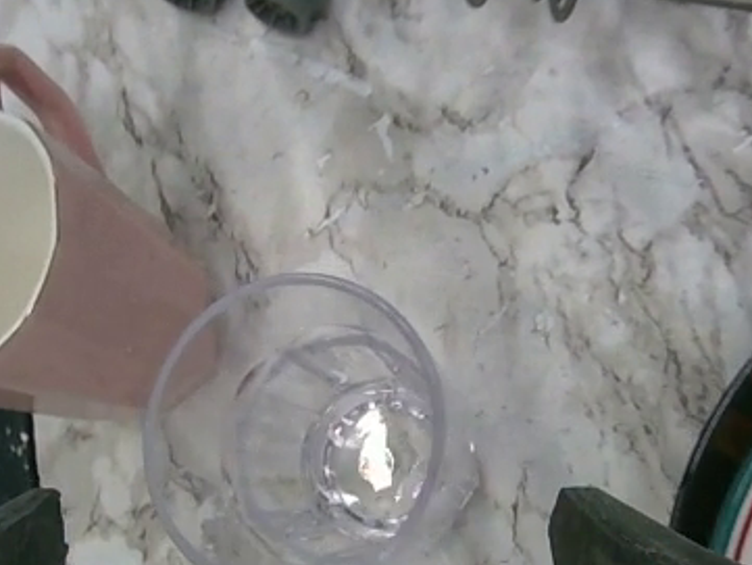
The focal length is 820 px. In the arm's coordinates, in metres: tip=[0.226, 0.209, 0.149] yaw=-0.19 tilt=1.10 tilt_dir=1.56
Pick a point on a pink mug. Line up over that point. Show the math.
Pink mug: pixel (5, 282)
Going straight down, the gripper lands at: (457, 528)
Offset right in the image ~ -0.142 m
Offset up in the image ~ 0.085 m
Image right, in the arm's axes = (cos(yaw), sin(yaw)) = (cos(-0.19), sin(-0.19)) = (0.982, -0.189)
Image up, in the arm's axes = (-sin(yaw), cos(yaw)) = (0.189, 0.982)
Move = offset right * image right + offset up * image up = -0.142 * (0.982, -0.189) + 0.085 * (0.189, 0.982) = (-0.123, 0.110) m
New position = tip + move = (0.226, 0.209) + (-0.123, 0.110) = (0.103, 0.319) m
Distance to move = sqrt((-0.123)**2 + 0.110**2) = 0.165 m
Lined up before the move (within 0.02 m)? 0.165 >= 0.02, so no
